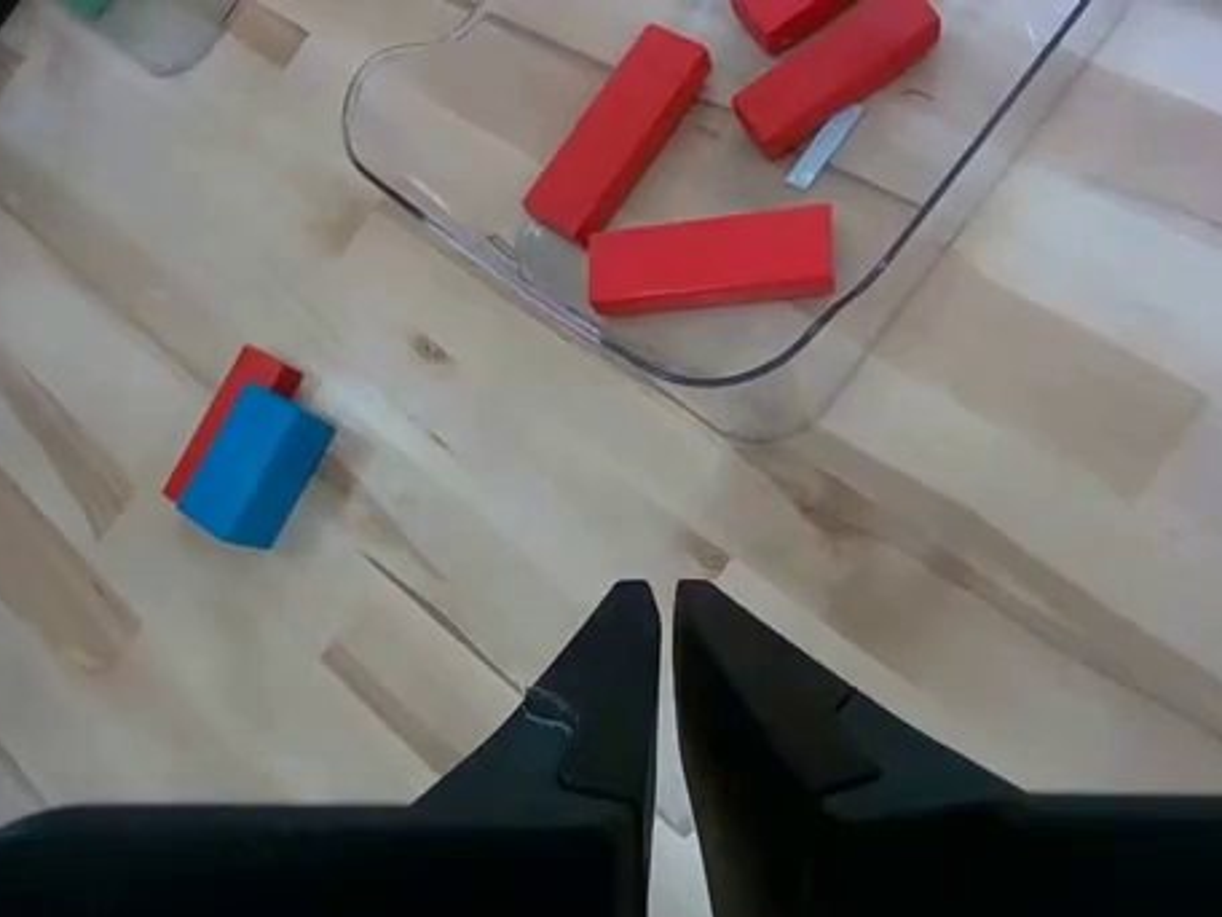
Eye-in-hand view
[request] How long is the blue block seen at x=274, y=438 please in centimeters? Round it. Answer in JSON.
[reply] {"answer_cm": 6}
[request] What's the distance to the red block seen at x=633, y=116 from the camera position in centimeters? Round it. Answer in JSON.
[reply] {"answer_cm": 34}
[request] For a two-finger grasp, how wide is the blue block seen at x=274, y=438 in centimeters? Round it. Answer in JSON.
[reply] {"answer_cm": 4}
